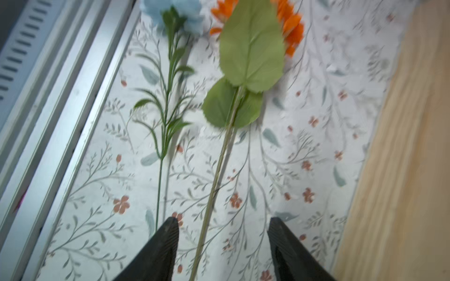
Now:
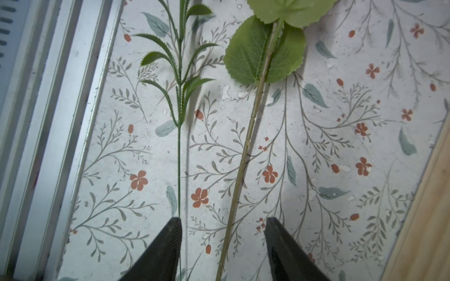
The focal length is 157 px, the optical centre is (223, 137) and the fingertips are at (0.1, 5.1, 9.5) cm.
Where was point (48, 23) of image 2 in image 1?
[56, 66]
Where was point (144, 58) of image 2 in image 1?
[137, 100]
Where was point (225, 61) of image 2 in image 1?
[203, 108]
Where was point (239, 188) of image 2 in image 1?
[210, 212]
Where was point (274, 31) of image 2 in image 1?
[239, 92]
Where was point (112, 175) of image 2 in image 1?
[97, 199]
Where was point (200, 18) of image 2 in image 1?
[185, 73]
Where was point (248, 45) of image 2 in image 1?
[220, 98]
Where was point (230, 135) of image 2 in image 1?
[205, 167]
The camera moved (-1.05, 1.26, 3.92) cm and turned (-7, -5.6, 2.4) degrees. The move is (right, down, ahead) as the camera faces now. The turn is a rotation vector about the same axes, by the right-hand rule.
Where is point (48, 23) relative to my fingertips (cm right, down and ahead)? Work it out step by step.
In image 1: (56, 66)
Lens distortion: small
Corrected for the turn = (56, 66) rotated by (7, 5.6, -2.4) degrees = (74, 56)
Disparity in y = 56 - 23 = 33 px
Pixels from centre = 56 - 137 = -81 px
Depth = (focal length * move down - pixels from centre * move ahead) / disparity = (157 * 1.26 - (-81) * 3.92) / 33 = (197.82 - (-317.52)) / 33 = 515.34 / 33 = 15.6 cm
Right of the camera: about -17.4 cm
Down from the camera: about -10.6 cm
From the fingertips = (right, down, depth) - fingertips = (-17.4, -10.6, 15.6) - (0.1, 5.1, 9.5) = (-17.5, -15.7, 6.1) cm
Is that point where the fingertips would close? no
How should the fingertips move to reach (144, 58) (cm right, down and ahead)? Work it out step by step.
In image 1: (137, 100)
Lens distortion: small, but non-square pixels can throw off triangulation
Estimated depth: about 14.4 cm
Right of the camera: about -7.2 cm
Down from the camera: about -6.8 cm
From the fingertips = (right, down, depth) - fingertips = (-7.2, -6.8, 14.4) - (0.1, 5.1, 9.5) = (-7.3, -11.9, 4.9) cm
Is that point where the fingertips would close? no
